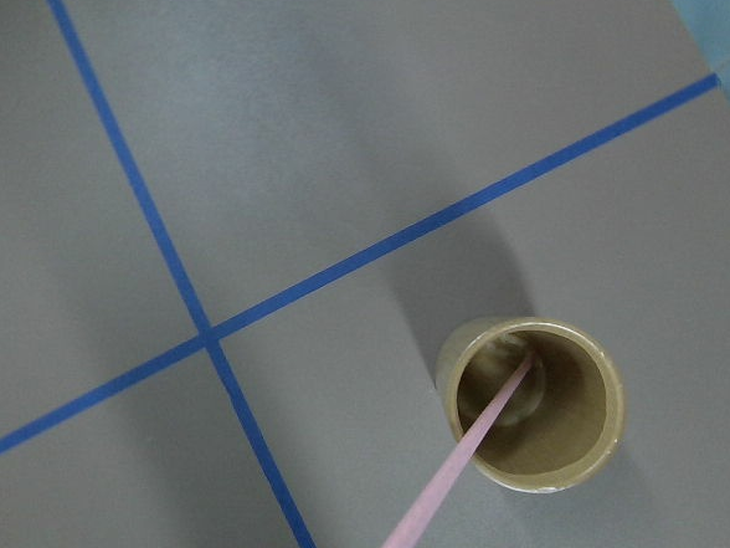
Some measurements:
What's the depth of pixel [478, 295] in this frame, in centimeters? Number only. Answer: 39.3
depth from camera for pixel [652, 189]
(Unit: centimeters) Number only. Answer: 39.0
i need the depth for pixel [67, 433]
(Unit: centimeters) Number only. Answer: 40.4
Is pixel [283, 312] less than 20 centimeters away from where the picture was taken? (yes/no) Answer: No.
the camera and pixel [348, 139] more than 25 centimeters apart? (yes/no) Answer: Yes.
